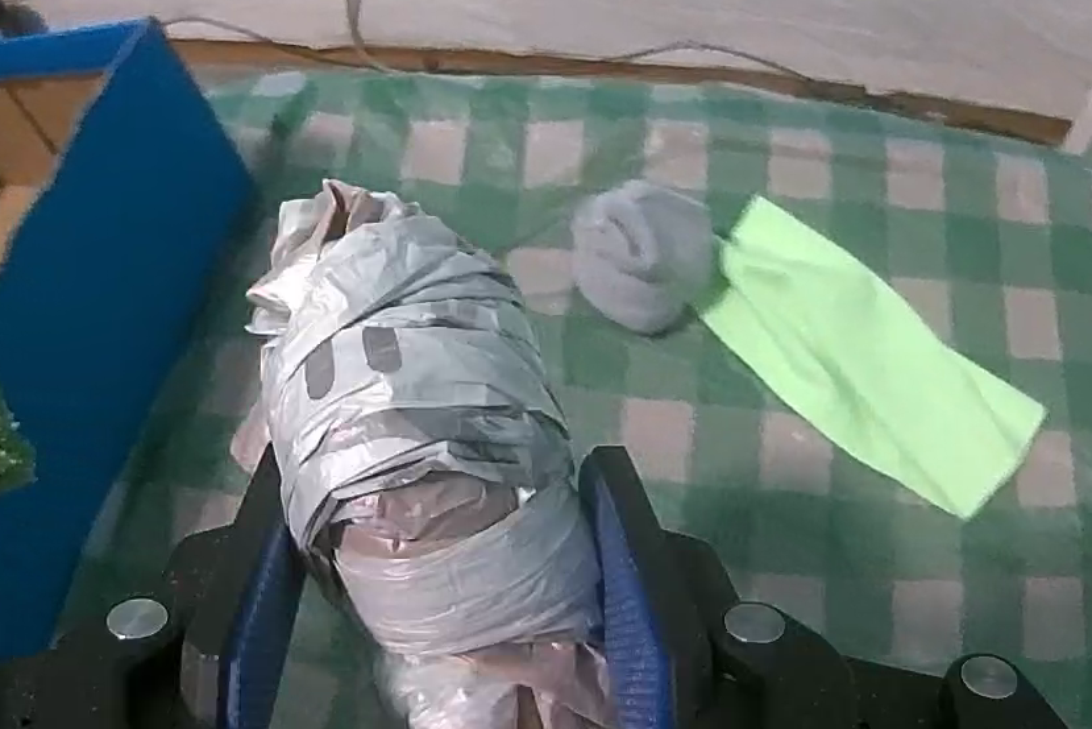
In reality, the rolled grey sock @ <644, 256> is 6.1 cm wide.
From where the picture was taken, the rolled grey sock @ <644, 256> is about 31.7 cm away.
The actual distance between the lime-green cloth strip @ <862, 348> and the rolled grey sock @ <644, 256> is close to 10.2 cm.
